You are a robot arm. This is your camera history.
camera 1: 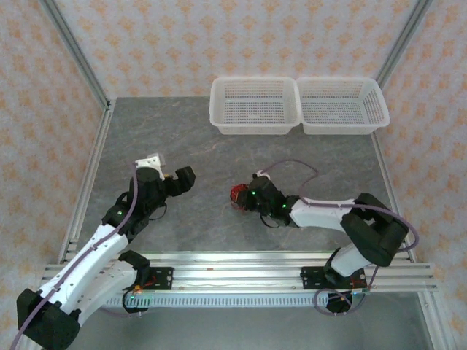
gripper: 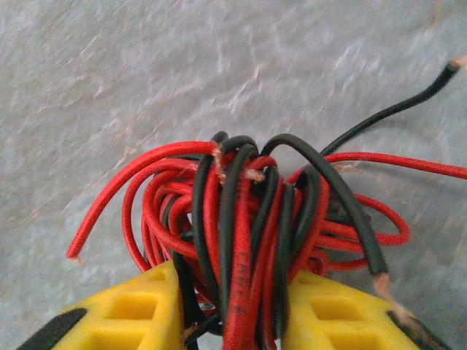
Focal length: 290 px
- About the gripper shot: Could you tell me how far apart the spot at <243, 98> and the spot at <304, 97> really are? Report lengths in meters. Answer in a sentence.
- The direct distance between the spot at <243, 98> and the spot at <304, 97> works out to 0.034 m.
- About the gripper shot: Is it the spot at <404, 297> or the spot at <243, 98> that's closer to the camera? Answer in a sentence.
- The spot at <404, 297> and the spot at <243, 98> differ in depth, and the closer of them is the spot at <404, 297>.
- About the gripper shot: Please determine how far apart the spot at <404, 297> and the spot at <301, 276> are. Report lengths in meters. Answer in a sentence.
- The actual distance between the spot at <404, 297> and the spot at <301, 276> is close to 0.051 m.
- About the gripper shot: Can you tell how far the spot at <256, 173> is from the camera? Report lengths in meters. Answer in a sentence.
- The spot at <256, 173> sits 0.073 m from the camera.
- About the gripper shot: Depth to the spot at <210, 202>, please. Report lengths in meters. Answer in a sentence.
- Measured from the camera, the spot at <210, 202> is 0.069 m away.
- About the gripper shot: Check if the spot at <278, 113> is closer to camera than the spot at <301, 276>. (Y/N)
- N.
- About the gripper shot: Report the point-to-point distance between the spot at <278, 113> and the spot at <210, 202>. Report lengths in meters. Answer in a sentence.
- The distance of the spot at <278, 113> from the spot at <210, 202> is about 0.085 m.
